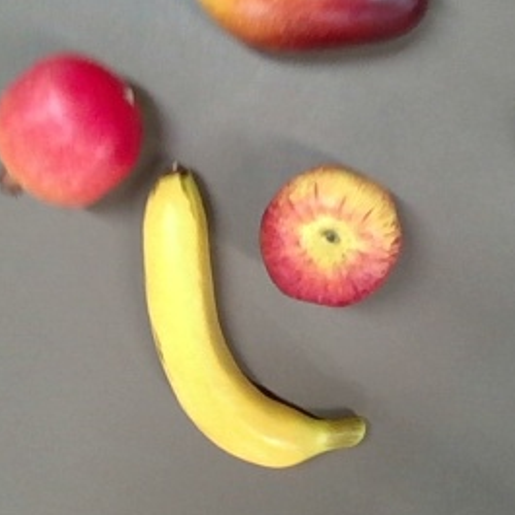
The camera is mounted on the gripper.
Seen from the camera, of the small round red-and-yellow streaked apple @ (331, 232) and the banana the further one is the banana.
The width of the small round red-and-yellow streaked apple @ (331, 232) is 7 centimetres.
